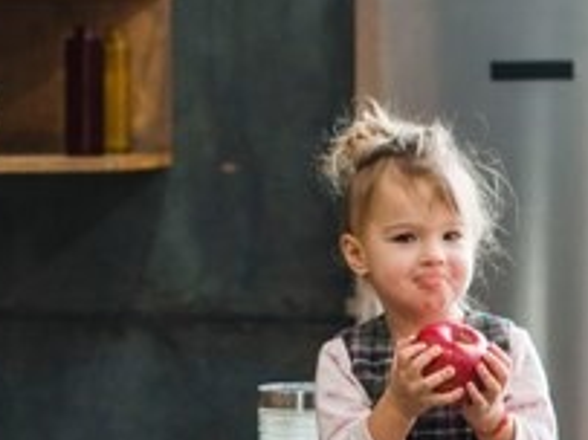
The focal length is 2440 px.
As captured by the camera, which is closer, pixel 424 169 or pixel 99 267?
pixel 424 169

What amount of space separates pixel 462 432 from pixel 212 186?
5.18 ft

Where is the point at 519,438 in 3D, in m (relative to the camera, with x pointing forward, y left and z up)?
(2.55, -0.24, -0.23)

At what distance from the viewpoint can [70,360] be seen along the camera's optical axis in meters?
4.22

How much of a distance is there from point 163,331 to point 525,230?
683 millimetres

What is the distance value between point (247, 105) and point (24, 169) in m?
0.43

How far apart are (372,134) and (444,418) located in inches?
12.9

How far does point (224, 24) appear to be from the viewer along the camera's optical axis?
161 inches

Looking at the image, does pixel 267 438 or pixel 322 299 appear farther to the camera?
pixel 322 299

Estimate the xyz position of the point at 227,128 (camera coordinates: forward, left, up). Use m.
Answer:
(4.11, 0.11, 0.15)

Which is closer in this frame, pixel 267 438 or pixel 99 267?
pixel 267 438

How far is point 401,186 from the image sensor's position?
264 cm

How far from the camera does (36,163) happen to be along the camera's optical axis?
3.88 meters

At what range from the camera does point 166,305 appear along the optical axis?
4.17m

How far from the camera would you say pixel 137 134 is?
411cm

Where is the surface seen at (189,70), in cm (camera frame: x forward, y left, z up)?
(410, 17, 25)

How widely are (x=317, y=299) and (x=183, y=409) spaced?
0.31 m

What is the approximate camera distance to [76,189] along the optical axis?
165 inches

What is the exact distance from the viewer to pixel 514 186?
12.8 ft

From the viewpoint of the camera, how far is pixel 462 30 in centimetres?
388

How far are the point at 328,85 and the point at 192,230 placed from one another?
343 mm
